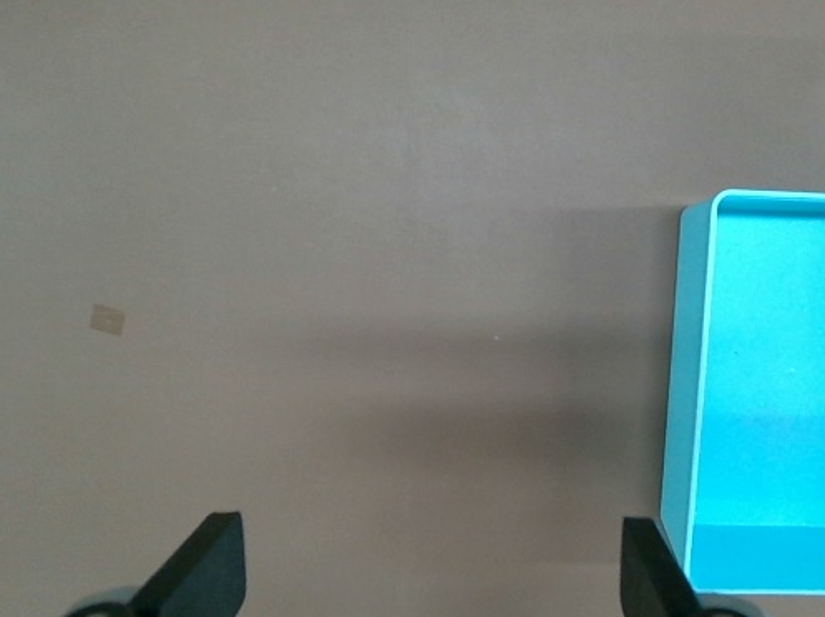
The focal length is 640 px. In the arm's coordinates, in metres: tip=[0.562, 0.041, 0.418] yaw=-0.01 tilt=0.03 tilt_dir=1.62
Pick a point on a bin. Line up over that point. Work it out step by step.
Bin: at (694, 380)
Going straight down, the gripper lands at: (466, 323)
Error right in the picture ≈ 0.179 m
Error up in the picture ≈ -0.036 m
Picture right, in the arm's axes = (cos(yaw), sin(yaw)) = (cos(-0.01), sin(-0.01)) = (1.000, -0.010)
Picture up, in the arm's axes = (-sin(yaw), cos(yaw)) = (0.010, 1.000)
Move = error right × picture right + error up × picture up = 0.179 × (1.000, -0.010) + (-0.036) × (0.010, 1.000) = (0.179, -0.038) m
New position = tip + move = (0.562, 0.041) + (0.179, -0.038) = (0.741, 0.003) m
Distance to move = √(0.179² + (-0.038)²) = 0.183 m
Lined up already (within 0.02 m)? 0.183 ≥ 0.02, so no
